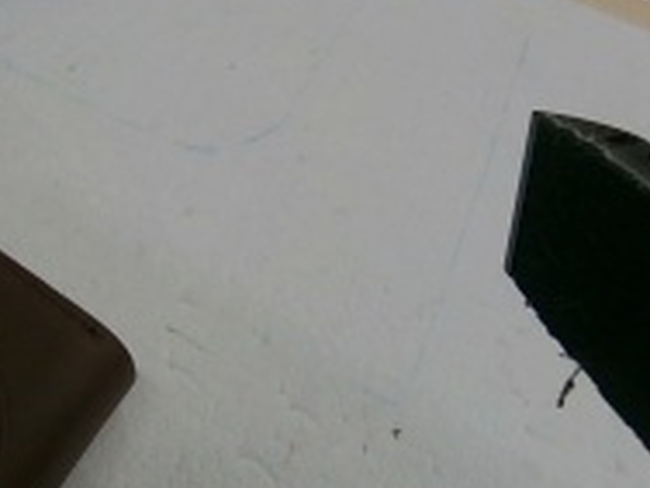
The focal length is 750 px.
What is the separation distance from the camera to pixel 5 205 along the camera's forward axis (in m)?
0.209

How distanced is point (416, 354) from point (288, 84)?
0.116 meters

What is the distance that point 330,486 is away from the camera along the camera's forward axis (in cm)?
19.1

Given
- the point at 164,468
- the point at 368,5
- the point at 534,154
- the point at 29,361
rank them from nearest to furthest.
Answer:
the point at 534,154
the point at 29,361
the point at 164,468
the point at 368,5

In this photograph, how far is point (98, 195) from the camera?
223 millimetres

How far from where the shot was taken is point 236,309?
21.4 centimetres

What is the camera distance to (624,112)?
32.4 centimetres

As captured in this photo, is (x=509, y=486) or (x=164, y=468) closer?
(x=164, y=468)

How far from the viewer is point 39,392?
156 mm

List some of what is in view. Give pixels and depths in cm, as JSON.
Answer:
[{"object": "pouch", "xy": [8, 423], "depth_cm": 15.0}]

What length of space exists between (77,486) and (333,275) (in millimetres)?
98

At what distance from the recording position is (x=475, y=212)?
0.267m

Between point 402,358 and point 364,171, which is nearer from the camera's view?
point 402,358

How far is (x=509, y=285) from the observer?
0.249 metres

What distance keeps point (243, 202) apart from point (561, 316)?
0.469 ft

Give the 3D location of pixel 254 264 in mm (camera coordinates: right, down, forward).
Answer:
(-22, 6, 225)

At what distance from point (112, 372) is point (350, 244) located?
0.097 meters

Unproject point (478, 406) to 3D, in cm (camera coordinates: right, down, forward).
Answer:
(4.0, 4.4, 21.8)
